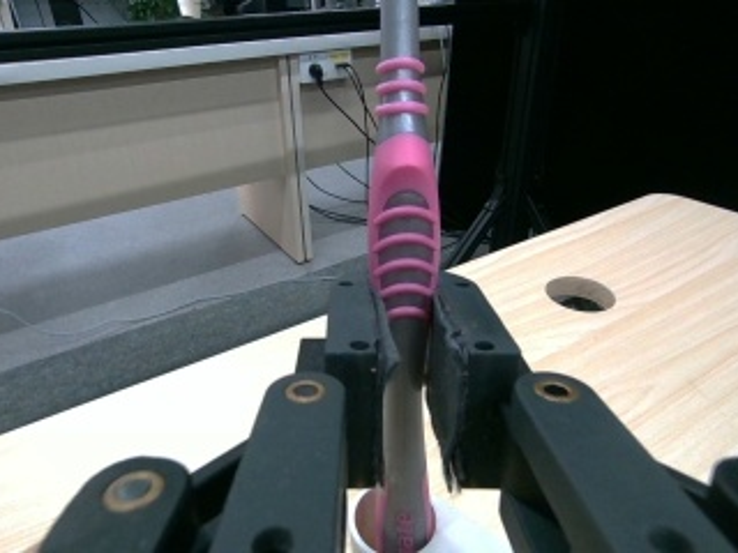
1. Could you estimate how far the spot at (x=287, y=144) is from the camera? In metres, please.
around 1.47 m
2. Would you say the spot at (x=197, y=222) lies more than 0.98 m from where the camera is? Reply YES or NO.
YES
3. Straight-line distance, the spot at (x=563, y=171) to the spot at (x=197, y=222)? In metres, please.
around 1.40 m
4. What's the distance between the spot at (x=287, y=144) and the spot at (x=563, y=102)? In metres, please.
around 0.76 m
